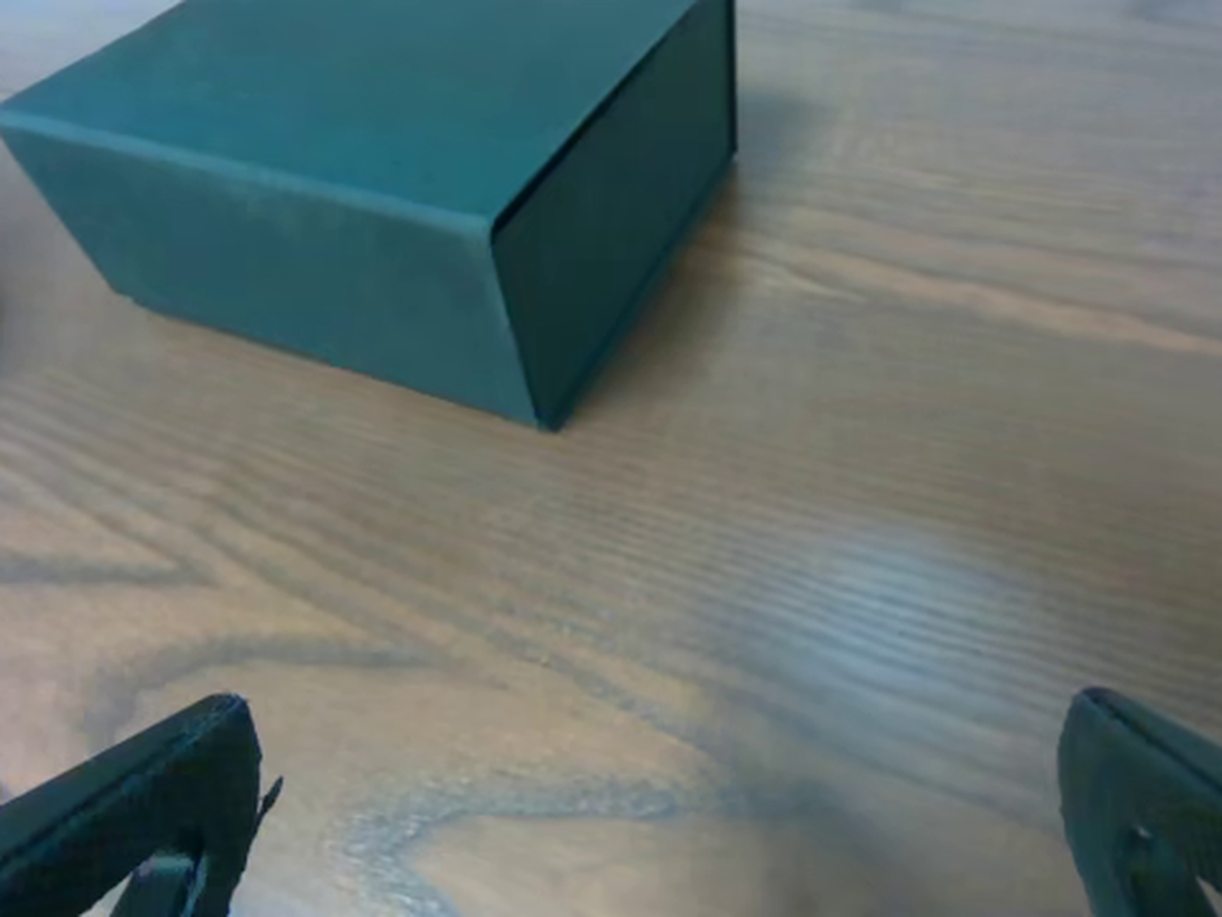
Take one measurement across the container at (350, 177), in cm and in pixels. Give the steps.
Real size ≈ 23.9 cm
Edges: (57, 215), (698, 215)
Size in the image = 698 - 57 = 641 px
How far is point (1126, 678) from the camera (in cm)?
21.0
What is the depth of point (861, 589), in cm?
23.4
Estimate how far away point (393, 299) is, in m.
0.256
